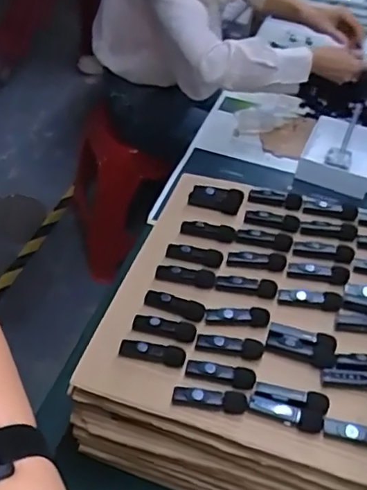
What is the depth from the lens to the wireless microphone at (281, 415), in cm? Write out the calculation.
Edge pixels: (248, 405), (323, 424)
Actual span across the line of sight ≈ 6.9 cm
Span in the image = √((323 - 248)² + (424 - 405)²) = 77 px
Focal length ≈ 550 px
Distance from the camera = focal length · actual span / span in the image = 550 · 6.9 / 77 = 49.3 cm
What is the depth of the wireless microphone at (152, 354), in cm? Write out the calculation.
Edge pixels: (120, 344), (185, 359)
Actual span across the line of sight ≈ 6.6 cm
Span in the image = √((185 - 120)² + (359 - 344)²) = 67 px
Distance from the camera = focal length · actual span / span in the image = 550 · 6.6 / 67 = 54.2 cm
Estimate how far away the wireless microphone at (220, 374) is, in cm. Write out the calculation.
Edge pixels: (185, 369), (255, 380)
Actual span across the line of sight ≈ 6.7 cm
Span in the image = √((255 - 185)² + (380 - 369)²) = 71 px
Distance from the camera = focal length · actual span / span in the image = 550 · 6.7 / 71 = 51.9 cm
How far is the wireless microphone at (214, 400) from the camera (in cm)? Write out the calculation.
Edge pixels: (172, 394), (248, 405)
Actual span across the line of sight ≈ 7.0 cm
Span in the image = √((248 - 172)² + (405 - 394)²) = 77 px
Distance from the camera = focal length · actual span / span in the image = 550 · 7.0 / 77 = 50.0 cm
